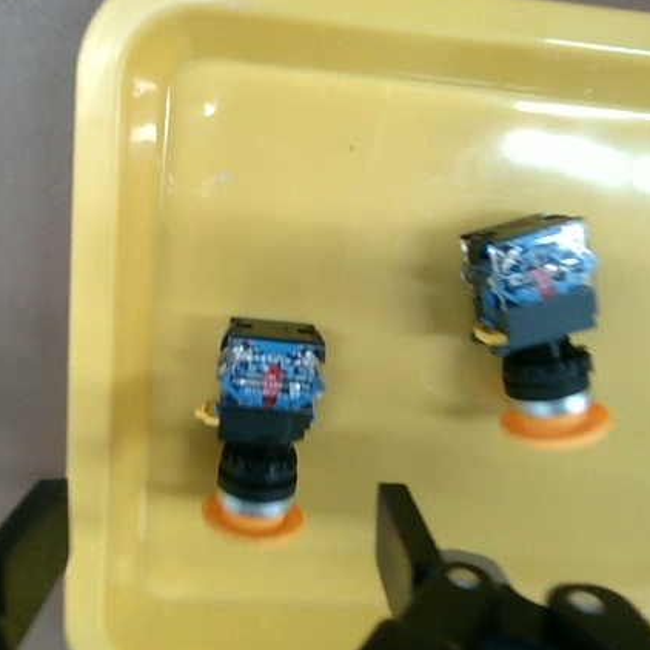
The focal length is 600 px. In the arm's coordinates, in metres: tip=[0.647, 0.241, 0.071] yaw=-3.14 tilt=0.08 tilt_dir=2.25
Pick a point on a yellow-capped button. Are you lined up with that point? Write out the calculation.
Yellow-capped button: at (265, 415)
Where the gripper would land: (228, 433)
Gap right in the image ≈ 0.013 m
Gap up in the image ≈ 0.007 m
Image right, in the arm's axes = (cos(yaw), sin(yaw)) = (cos(-3.14), sin(-3.14)) = (-1.000, -0.002)
Image up, in the arm's axes = (-sin(yaw), cos(yaw)) = (0.002, -1.000)
Move = gap right × image right + gap up × image up = 0.013 × (-1.000, -0.002) + 0.007 × (0.002, -1.000) = (-0.013, -0.007) m
Target = tip + move = (0.647, 0.241) + (-0.013, -0.007) = (0.634, 0.234) m
Length of the move = √((-0.013)² + (-0.007)²) = 0.015 m
Lined up (within 0.02 m)? 0.015 < 0.02, so yes
